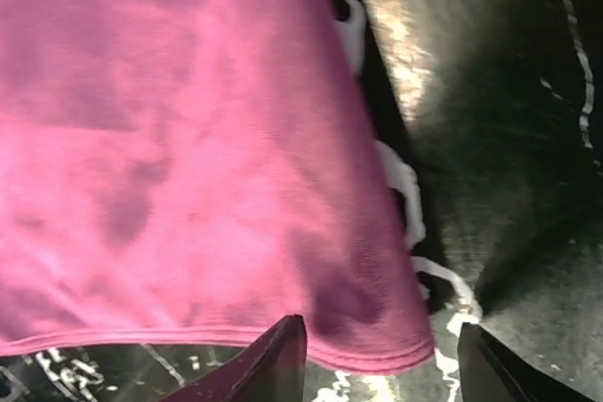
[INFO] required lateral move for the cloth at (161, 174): Left.
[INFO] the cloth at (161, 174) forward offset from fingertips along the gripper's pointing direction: 4.2 cm.
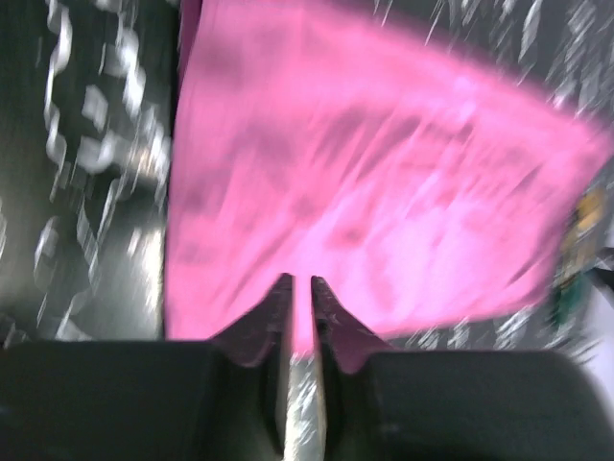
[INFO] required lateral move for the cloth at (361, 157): Right.
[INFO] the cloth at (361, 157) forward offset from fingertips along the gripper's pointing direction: 13.1 cm.
